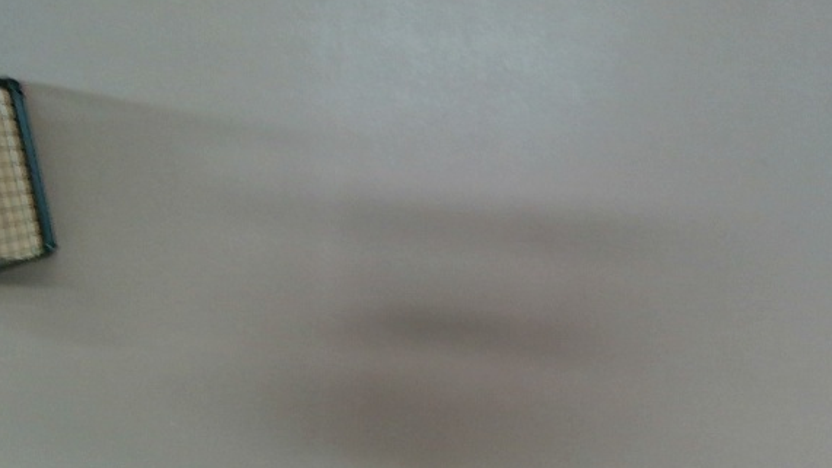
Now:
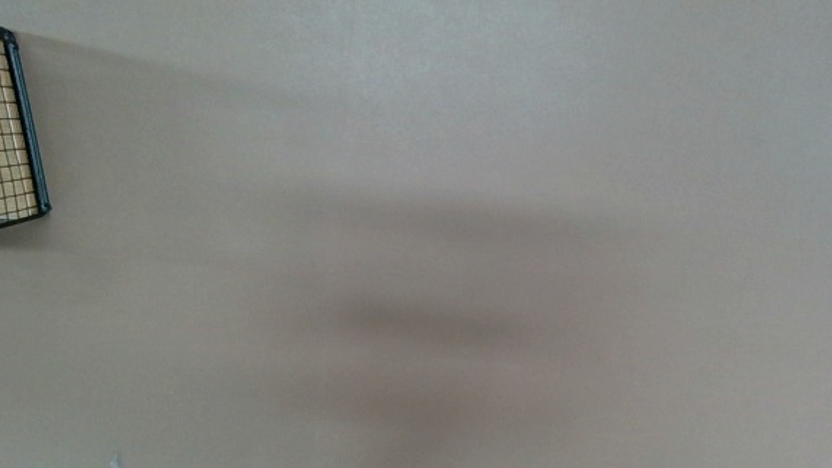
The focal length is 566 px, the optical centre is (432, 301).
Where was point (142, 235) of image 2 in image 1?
[142, 272]
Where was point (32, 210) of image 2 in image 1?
[39, 250]
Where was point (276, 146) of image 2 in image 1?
[268, 183]
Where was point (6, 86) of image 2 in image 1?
[11, 134]
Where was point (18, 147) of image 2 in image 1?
[23, 191]
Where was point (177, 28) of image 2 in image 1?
[169, 71]
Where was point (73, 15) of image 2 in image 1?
[73, 63]
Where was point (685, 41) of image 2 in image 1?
[683, 64]
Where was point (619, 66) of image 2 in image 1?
[614, 92]
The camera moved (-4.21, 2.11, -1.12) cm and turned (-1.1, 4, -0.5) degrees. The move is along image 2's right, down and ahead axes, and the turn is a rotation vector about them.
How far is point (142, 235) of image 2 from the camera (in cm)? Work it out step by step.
Same point in image 1: (142, 272)
Lens distortion: small
With the camera's turn undone = (142, 272) rotated by (1.1, -4, 0.5) degrees = (90, 257)
Shift in x = 90 − 142 = -52 px
Pixels from centre = 90 − 432 = -342 px
Depth = (focal length × move right − pixels from centre × move ahead) ÷ shift = (566 × (-4.21) − (-342) × (-1.12)) ÷ (-52) = (-2382.86 − 383.04) ÷ (-52) = -2765.9 ÷ (-52) = 53.2 cm
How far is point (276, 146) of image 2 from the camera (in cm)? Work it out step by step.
Same point in image 1: (268, 183)
Lens distortion: small
With the camera's turn undone = (268, 183) rotated by (1.1, -4, 0.5) degrees = (225, 167)
Shift in x = 225 − 276 = -51 px
Pixels from centre = 225 − 432 = -207 px
Depth = (focal length × move right − pixels from centre × move ahead) ÷ shift = (566 × (-4.21) − (-207) × (-1.12)) ÷ (-51) = (-2382.86 − 231.84) ÷ (-51) = -2614.7 ÷ (-51) = 51.3 cm
